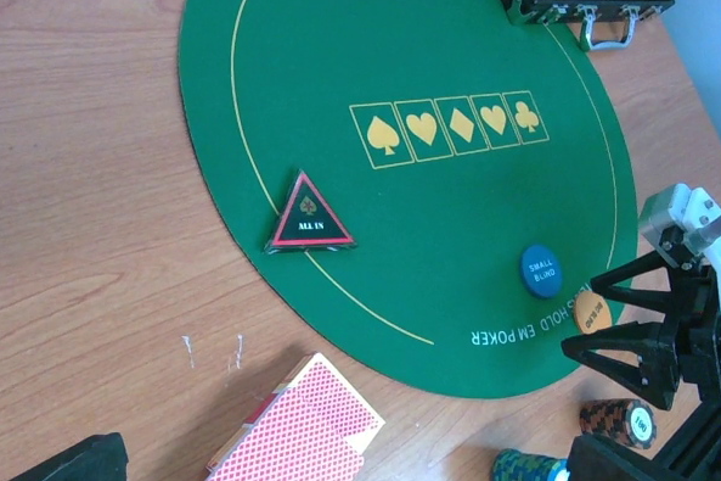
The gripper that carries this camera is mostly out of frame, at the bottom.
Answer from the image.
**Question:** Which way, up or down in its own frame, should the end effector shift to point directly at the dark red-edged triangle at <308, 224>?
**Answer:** down

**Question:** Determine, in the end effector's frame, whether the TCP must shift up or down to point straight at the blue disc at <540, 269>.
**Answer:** down

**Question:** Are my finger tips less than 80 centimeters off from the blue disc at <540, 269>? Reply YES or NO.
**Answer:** YES

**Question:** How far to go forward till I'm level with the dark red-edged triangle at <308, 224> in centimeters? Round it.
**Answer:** roughly 24 centimeters

